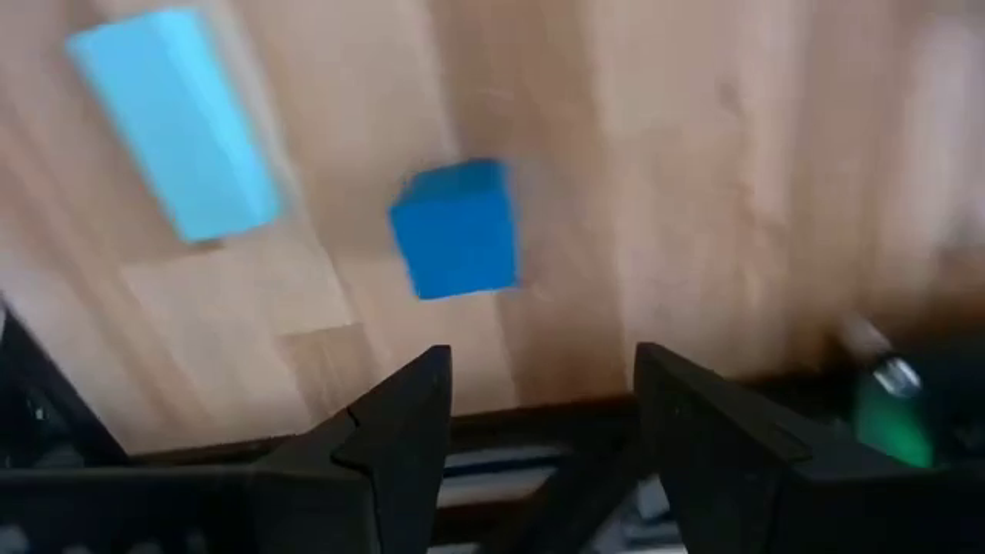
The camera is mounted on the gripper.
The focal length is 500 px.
> If the small blue cube located at <450, 213> and the block located at <145, 59> swapped places, which way would the small blue cube located at <450, 213> have to move across the image, left or right?
left
> To make space for a caption beside the small blue cube located at <450, 213>, away from the block located at <145, 59>, should the image be padded on the left or right edge?
right
> Sliding a ruler held flat across the picture from its top edge downward, which of the small blue cube located at <450, 213> or the block located at <145, 59> does the ruler reach first?
the block
